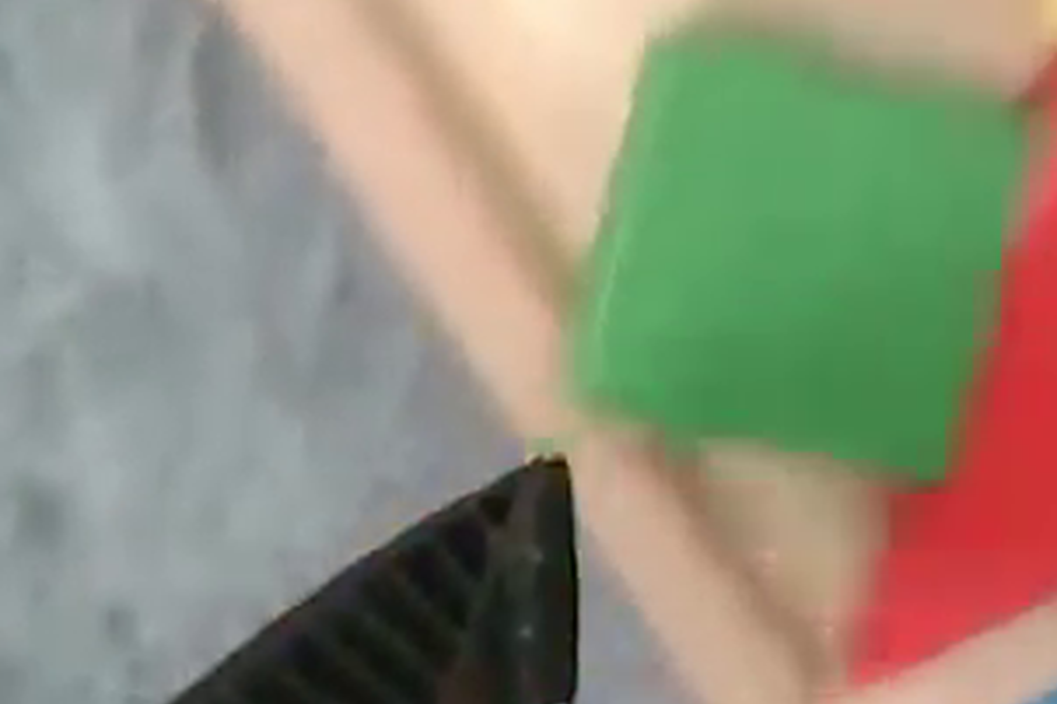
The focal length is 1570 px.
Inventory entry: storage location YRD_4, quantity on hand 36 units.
> What is the distance between the camera and the square wooden tray near 474,229? Reply in plain English.
Maybe 0.145 metres.
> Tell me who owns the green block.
Can't tell from a photo
> To pick up the green square near 789,253, how wide is it across? Reply in plain English.
That'd be about 0.037 metres.
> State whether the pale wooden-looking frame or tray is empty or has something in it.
Has something in it
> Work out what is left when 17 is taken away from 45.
28
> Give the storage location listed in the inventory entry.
The storage location listed is YRD_4.
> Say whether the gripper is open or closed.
I can't tell, because only one black fingertip is in view.
